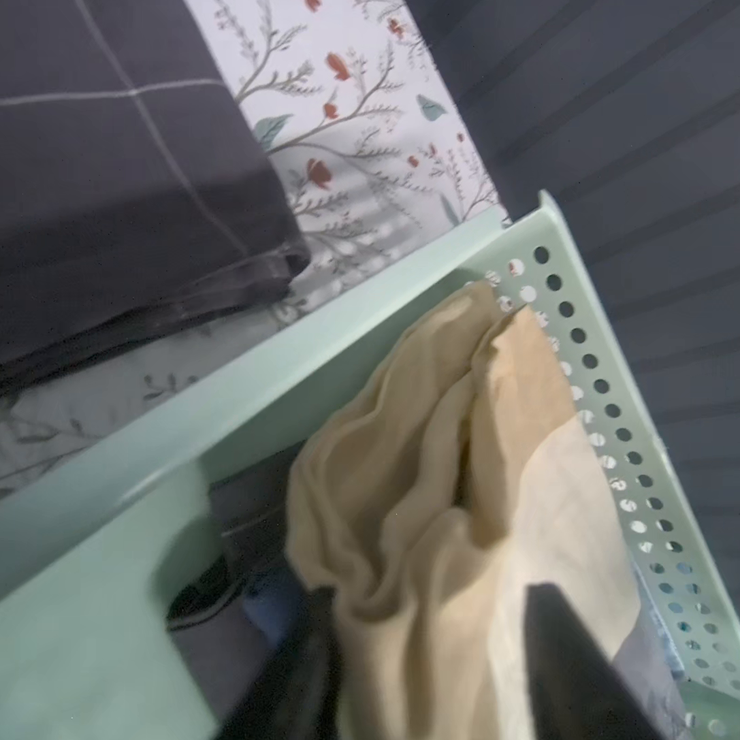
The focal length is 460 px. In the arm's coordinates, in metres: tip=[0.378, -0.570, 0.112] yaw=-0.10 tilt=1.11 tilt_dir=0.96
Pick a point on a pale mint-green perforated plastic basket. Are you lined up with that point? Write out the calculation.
Pale mint-green perforated plastic basket: at (4, 648)
Spot straight below the gripper: (391, 604)
Gap right in the image ≈ -0.059 m
Gap up in the image ≈ -0.011 m
Image right, in the arm's axes = (cos(yaw), sin(yaw)) = (cos(-0.10), sin(-0.10)) = (0.995, -0.100)
Image up, in the arm's axes = (-sin(yaw), cos(yaw)) = (0.100, 0.995)
Move = gap right × image right + gap up × image up = -0.059 × (0.995, -0.100) + (-0.011) × (0.100, 0.995) = (-0.060, -0.005) m
Target = tip + move = (0.378, -0.570) + (-0.060, -0.005) = (0.318, -0.575) m
Distance to move = √((-0.060)² + (-0.005)²) = 0.060 m
Lined up (within 0.02 m)? 0.060 ≥ 0.02, so no
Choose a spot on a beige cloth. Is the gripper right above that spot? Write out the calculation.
Beige cloth: at (444, 472)
Spot straight below the gripper: (391, 604)
Gap right in the image ≈ 0.023 m
Gap up in the image ≈ 0.030 m
Image right, in the arm's axes = (cos(yaw), sin(yaw)) = (cos(-0.10), sin(-0.10)) = (0.995, -0.100)
Image up, in the arm's axes = (-sin(yaw), cos(yaw)) = (0.100, 0.995)
Move = gap right × image right + gap up × image up = 0.023 × (0.995, -0.100) + 0.030 × (0.100, 0.995) = (0.026, 0.028) m
Target = tip + move = (0.378, -0.570) + (0.026, 0.028) = (0.404, -0.542) m
Distance to move = √(0.026² + 0.028²) = 0.038 m
Lined up (within 0.02 m)? 0.038 ≥ 0.02, so no
